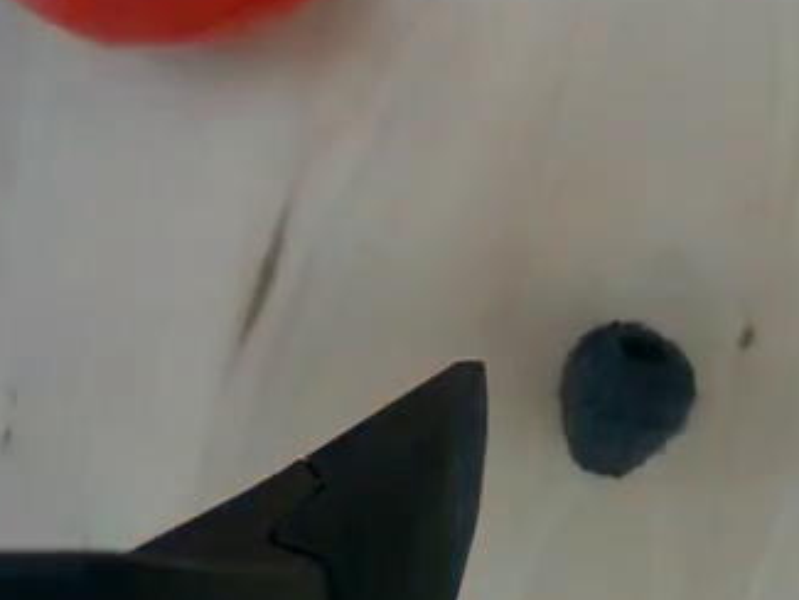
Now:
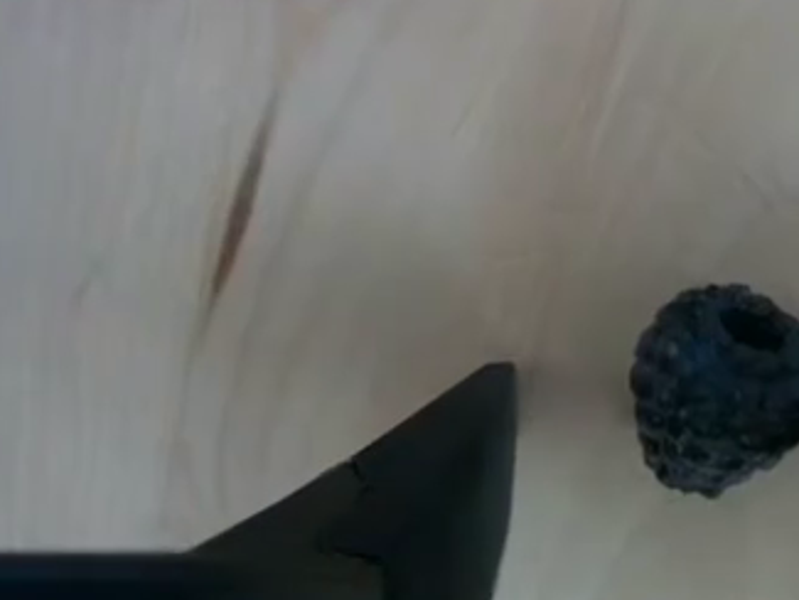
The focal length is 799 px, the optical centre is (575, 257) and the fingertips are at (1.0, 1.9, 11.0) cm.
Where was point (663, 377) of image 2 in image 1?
[576, 385]
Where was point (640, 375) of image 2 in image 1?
[563, 385]
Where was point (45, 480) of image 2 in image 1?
[98, 488]
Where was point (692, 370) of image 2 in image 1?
[596, 378]
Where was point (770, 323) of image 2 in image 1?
[658, 347]
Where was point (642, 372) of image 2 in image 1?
[564, 383]
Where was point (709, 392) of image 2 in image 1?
[608, 394]
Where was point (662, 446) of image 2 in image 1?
[578, 438]
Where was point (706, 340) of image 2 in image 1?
[606, 357]
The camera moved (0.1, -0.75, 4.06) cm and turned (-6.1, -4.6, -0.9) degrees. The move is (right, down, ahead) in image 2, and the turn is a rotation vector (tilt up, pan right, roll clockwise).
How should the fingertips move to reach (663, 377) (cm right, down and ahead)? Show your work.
Match in image 1: (576, 385)
Lens distortion: small
Corrected for the turn = (576, 385) rotated by (6.1, 4.6, 0.9) degrees = (639, 300)
Parallax in y = 300 − 377 = -77 px
Pixels from centre = 300 − 257 = 43 px
Depth = (focal length × move down − pixels from centre × move ahead) ÷ parallax = (799 × (-0.75) − 43 × 4.06) ÷ (-77) = (-599.25 − 174.58) ÷ (-77) = -773.83 ÷ (-77) = 10.0 cm
Right of the camera = (x − centre x) × depth ÷ focal length = (663 − 575) × 10.0 ÷ 799 = 1.1 cm
Down from the camera = (y − centre y) × depth ÷ focal length = (377 − 257) × 10.0 ÷ 799 = 1.5 cm
Offset = (right, down, depth) − fingertips = (1.1, 1.5, 10.0) − (1.0, 1.9, 11.0) = (0.1, -0.4, -1.0) cm
Between the fingers? yes
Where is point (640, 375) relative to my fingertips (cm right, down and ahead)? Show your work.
Match in image 1: (563, 385)
Lens distortion: small
Corrected for the turn = (563, 385) rotated by (6.1, 4.6, 0.9) degrees = (626, 299)
Parallax in y = 299 − 375 = -76 px
Pixels from centre = 299 − 257 = 42 px
Depth = (focal length × move down − pixels from centre × move ahead) ÷ parallax = (799 × (-0.75) − 42 × 4.06) ÷ (-76) = (-599.25 − 170.52) ÷ (-76) = -769.77 ÷ (-76) = 10.1 cm
Right of the camera = (x − centre x) × depth ÷ focal length = (640 − 575) × 10.1 ÷ 799 = 0.8 cm
Down from the camera = (y − centre y) × depth ÷ focal length = (375 − 257) × 10.1 ÷ 799 = 1.5 cm
Offset = (right, down, depth) − fingertips = (0.8, 1.5, 10.1) − (1.0, 1.9, 11.0) = (-0.2, -0.4, -0.9) cm
Between the fingers? yes
